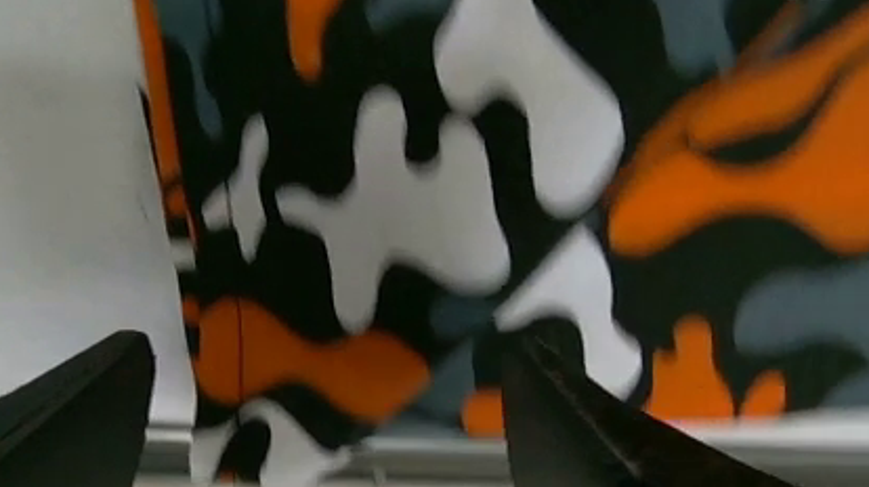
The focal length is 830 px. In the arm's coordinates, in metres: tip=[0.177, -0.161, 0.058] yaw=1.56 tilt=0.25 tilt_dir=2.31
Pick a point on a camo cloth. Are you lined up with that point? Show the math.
Camo cloth: pixel (536, 126)
Going straight down, the gripper lands at: (310, 240)
Gap right in the picture ~ 0.048 m
Gap up in the picture ~ 0.022 m
Picture right, in the arm's axes = (cos(yaw), sin(yaw)) = (cos(1.56), sin(1.56)) = (0.011, 1.000)
Picture up, in the arm's axes = (-sin(yaw), cos(yaw)) = (-1.000, 0.011)
Move = gap right * picture right + gap up * picture up = 0.048 * (0.011, 1.000) + 0.022 * (-1.000, 0.011) = (-0.021, 0.048) m
Goal = tip + move = (0.177, -0.161) + (-0.021, 0.048) = (0.156, -0.113) m
Distance to move = sqrt((-0.021)**2 + 0.048**2) = 0.052 m
Lined up (within 0.02 m)? 0.052 >= 0.02, so no
